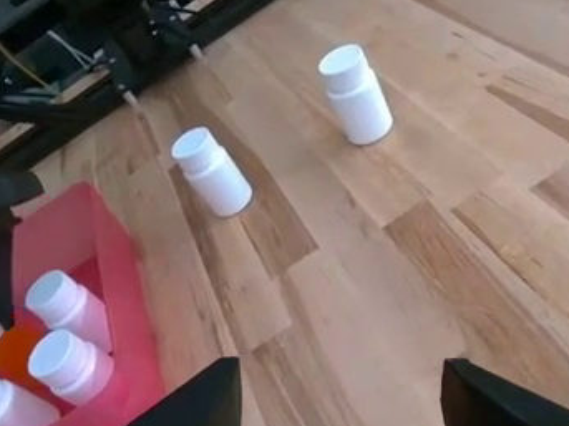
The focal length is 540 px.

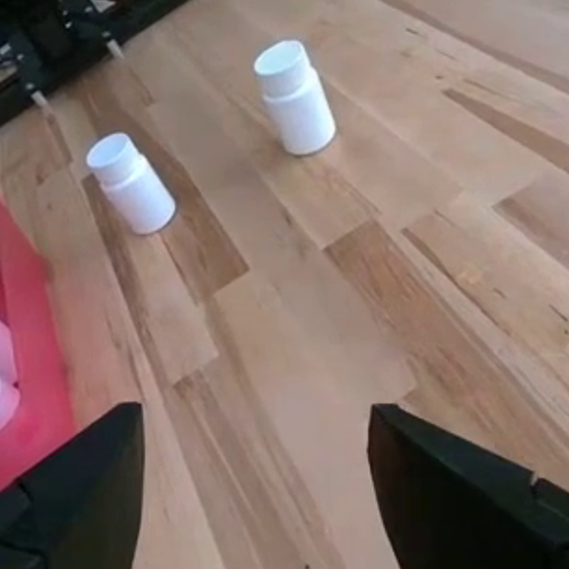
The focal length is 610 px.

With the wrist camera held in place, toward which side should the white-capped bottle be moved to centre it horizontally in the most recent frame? right
